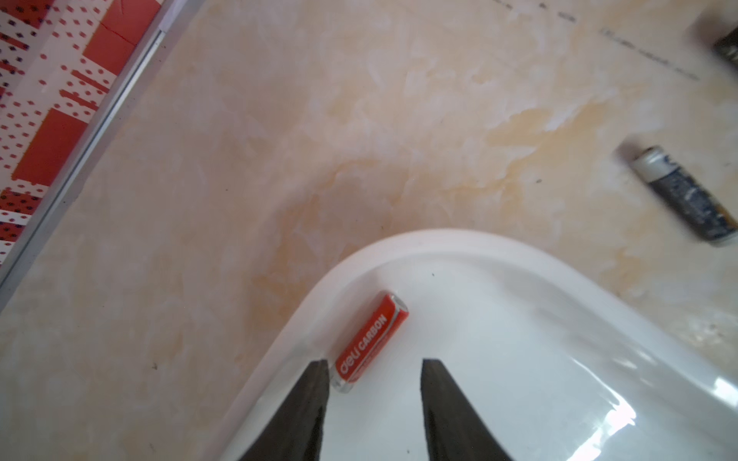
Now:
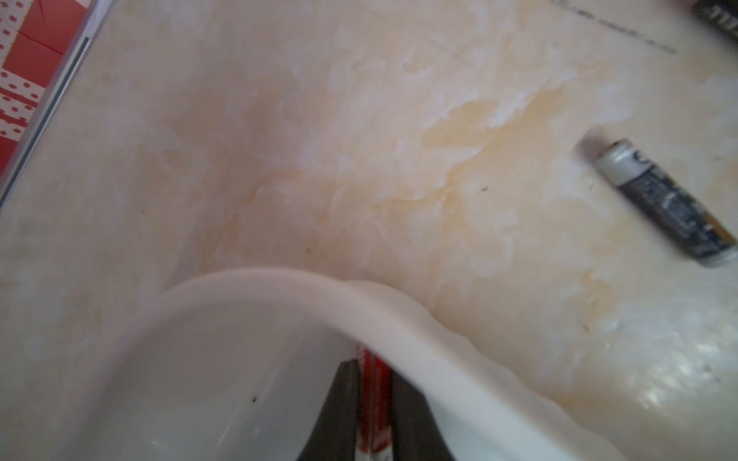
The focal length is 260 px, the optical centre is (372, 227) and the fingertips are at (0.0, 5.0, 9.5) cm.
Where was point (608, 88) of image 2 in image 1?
[644, 104]
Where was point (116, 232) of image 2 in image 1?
[199, 207]
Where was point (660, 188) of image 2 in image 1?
[684, 184]
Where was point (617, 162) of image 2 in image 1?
[650, 163]
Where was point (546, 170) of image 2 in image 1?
[590, 168]
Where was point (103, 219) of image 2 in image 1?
[187, 195]
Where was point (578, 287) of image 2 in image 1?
[612, 262]
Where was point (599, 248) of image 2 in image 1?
[630, 231]
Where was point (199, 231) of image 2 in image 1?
[280, 209]
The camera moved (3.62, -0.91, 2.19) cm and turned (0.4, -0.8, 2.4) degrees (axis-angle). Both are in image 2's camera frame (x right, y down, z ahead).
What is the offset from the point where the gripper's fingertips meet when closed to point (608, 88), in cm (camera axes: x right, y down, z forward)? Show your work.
In image 1: (644, 104)
Lens distortion: small
Without the rotation = (644, 104) rotated by (-0.4, 0.8, -2.4) degrees = (645, 93)
Shift in x = 645 - 608 = 37 px
Pixels from centre = 645 - 372 = 273 px
Depth = (focal length · move right - pixels from centre · move ahead) / shift = (260 · 3.62 - 273 · 2.19) / 37 = (941.2 - 597.87) / 37 = 343.33 / 37 = 9.3 cm
Right of the camera ≈ 8.4 cm
Down from the camera ≈ -4.7 cm
Offset = (right, down, depth) - fingertips = (8.4, -4.7, 9.3) - (0.0, 5.0, 9.5) = (8.4, -9.7, -0.2) cm
Is that point where the fingertips would close? no
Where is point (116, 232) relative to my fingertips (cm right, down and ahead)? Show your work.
In image 1: (199, 207)
Lens distortion: small
Without the rotation = (199, 207) rotated by (-0.4, 0.8, -2.4) degrees = (204, 216)
Shift in x = 204 - 116 = 88 px
Pixels from centre = 204 - 372 = -168 px
Depth = (focal length · move right - pixels from centre · move ahead) / shift = (260 · 3.62 - (-168) · 2.19) / 88 = (941.2 - (-367.92)) / 88 = 1309.12 / 88 = 14.9 cm
Right of the camera = (x - centre x) · depth / focal length = (116 - 372) · 14.9 / 260 = -14.7 cm
Down from the camera = (y - centre y) · depth / focal length = (232 - 227) · 14.9 / 260 = 0.3 cm
Offset = (right, down, depth) - fingertips = (-14.7, 0.3, 14.9) - (0.0, 5.0, 9.5) = (-14.7, -4.7, 5.4) cm
Is that point where the fingertips would close? no
